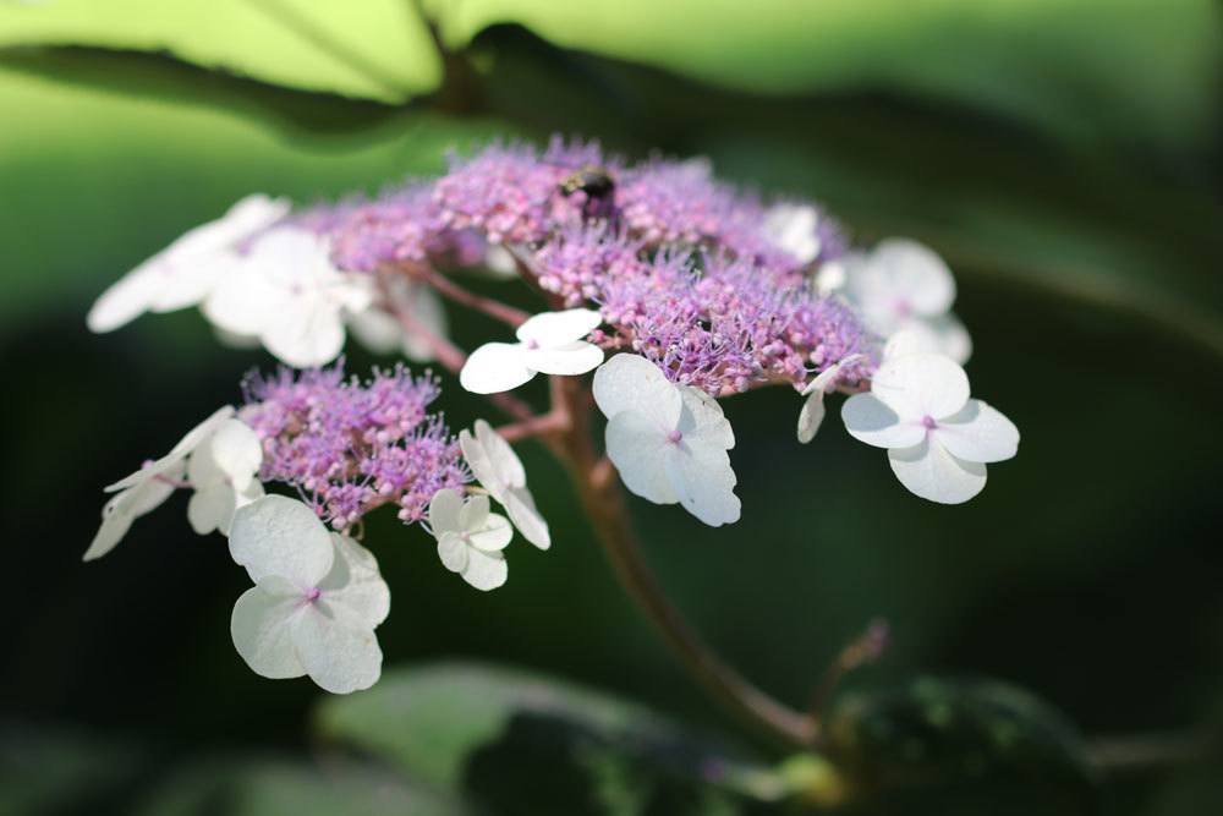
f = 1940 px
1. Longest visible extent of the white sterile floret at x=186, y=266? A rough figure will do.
close to 4 cm
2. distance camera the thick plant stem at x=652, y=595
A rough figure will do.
29 cm or so.
